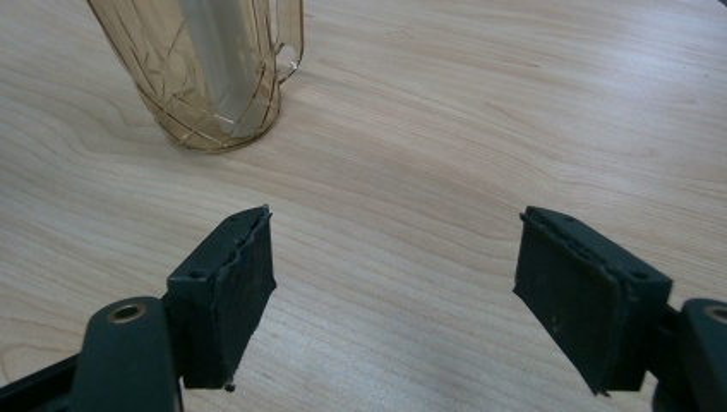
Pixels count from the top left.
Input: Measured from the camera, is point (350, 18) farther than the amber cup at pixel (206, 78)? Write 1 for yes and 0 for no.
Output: 1
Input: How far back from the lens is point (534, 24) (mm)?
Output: Approximately 294 millimeters
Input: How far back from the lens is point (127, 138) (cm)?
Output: Approximately 21.1 centimeters
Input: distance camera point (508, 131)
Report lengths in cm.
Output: Approximately 21.9 centimeters
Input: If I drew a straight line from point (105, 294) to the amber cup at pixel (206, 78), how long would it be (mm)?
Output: Approximately 103 millimeters
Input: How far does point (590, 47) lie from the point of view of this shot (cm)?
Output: Approximately 27.6 centimeters
